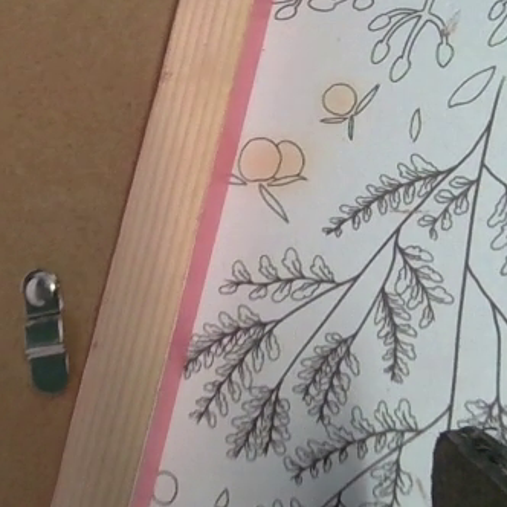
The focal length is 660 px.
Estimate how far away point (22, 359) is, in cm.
13.0
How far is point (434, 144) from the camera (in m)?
0.131
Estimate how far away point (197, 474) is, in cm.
13.1
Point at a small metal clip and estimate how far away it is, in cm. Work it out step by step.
Location: (46, 350)
Opposite edges: (38, 270), (50, 392)
Span in pixels = √((50 − 38)² + (392 − 270)²) = 123 px
Real span ≈ 2.4 cm
Depth = focal length × real span ÷ span in pixels = 660 × 2.4 ÷ 123 = 12.9 cm
